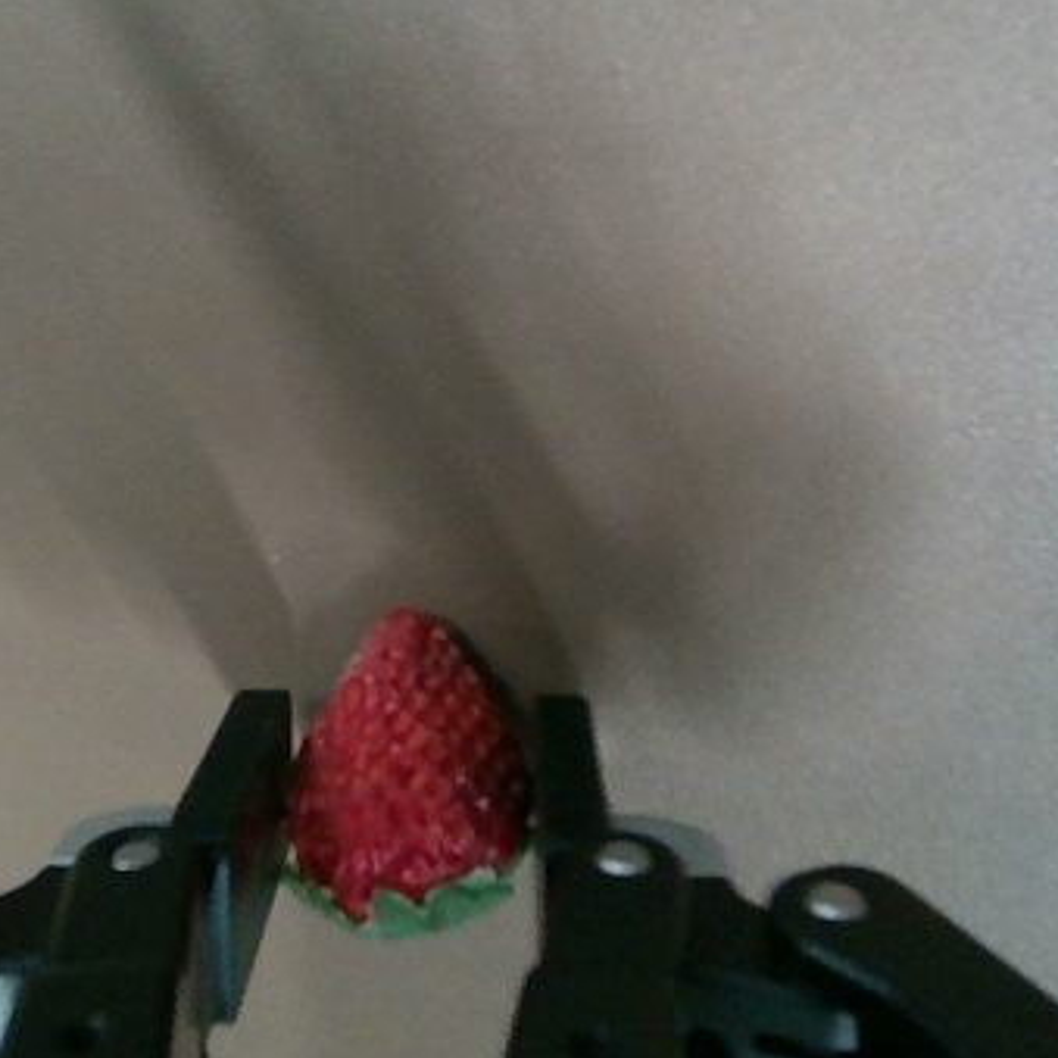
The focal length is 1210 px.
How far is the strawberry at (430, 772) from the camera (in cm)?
14.1
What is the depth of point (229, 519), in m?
0.16
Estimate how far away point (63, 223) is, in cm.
15.5
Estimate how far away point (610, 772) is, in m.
0.16
